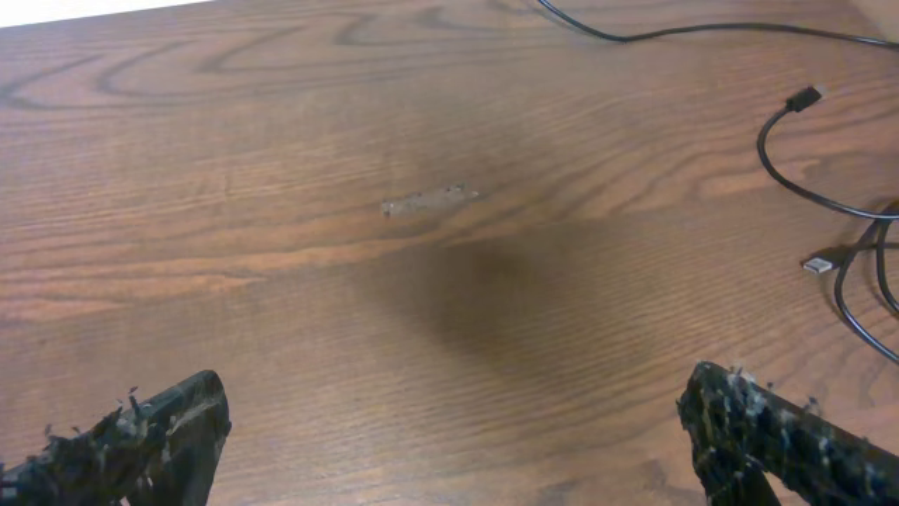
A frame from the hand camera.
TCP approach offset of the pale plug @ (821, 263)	24.5 cm
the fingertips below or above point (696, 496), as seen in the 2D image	above
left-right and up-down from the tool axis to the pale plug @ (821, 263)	right by 29.0 cm; down by 8.3 cm
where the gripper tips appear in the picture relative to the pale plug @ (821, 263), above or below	below
